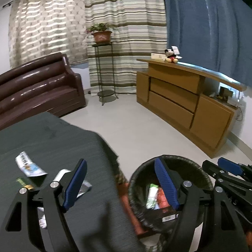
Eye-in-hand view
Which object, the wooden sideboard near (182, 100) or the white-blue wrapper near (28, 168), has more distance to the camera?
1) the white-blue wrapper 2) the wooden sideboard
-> 2)
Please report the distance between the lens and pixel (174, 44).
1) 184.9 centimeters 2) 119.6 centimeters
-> 2)
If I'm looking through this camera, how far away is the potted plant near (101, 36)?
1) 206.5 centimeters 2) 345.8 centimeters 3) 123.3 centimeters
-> 3)
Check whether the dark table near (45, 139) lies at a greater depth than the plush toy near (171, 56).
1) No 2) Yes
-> 1)
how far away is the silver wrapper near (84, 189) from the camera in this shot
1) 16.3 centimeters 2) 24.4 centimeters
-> 1)
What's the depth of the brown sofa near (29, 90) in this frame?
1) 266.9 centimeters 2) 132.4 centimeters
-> 2)
